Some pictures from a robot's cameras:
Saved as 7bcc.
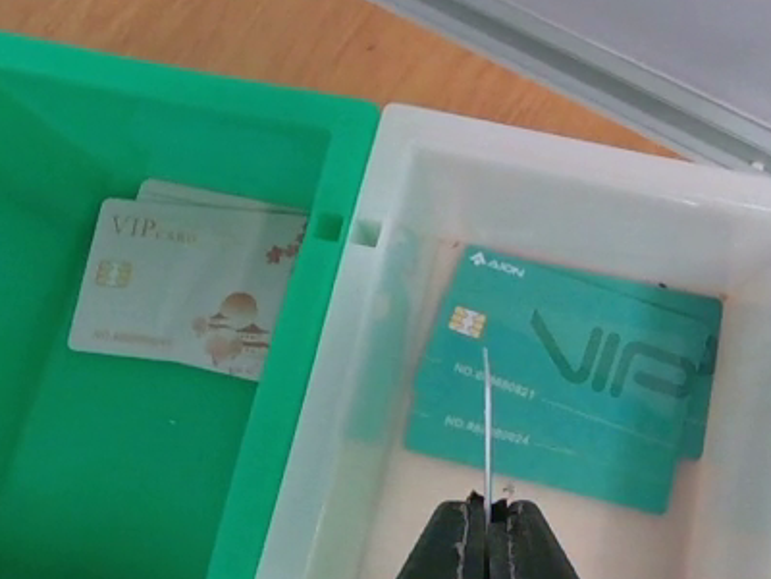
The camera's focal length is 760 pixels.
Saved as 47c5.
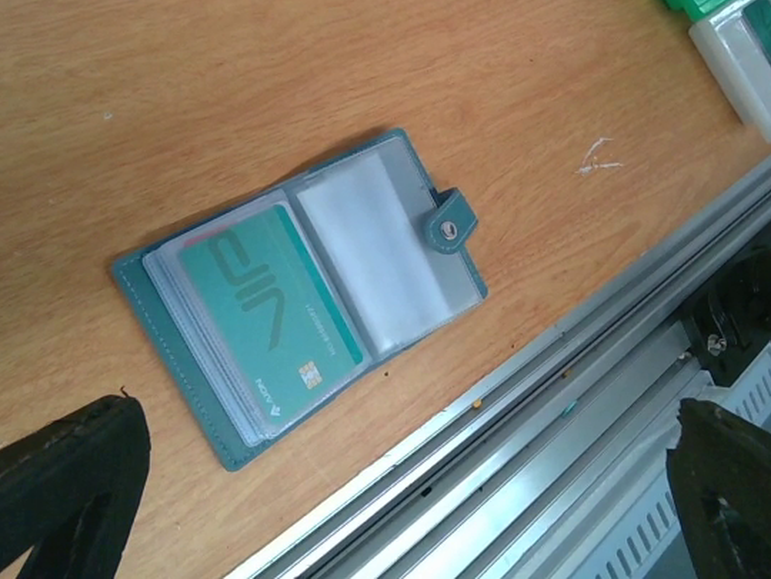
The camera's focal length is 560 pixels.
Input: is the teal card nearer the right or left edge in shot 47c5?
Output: left
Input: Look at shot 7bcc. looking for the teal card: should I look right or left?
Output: right
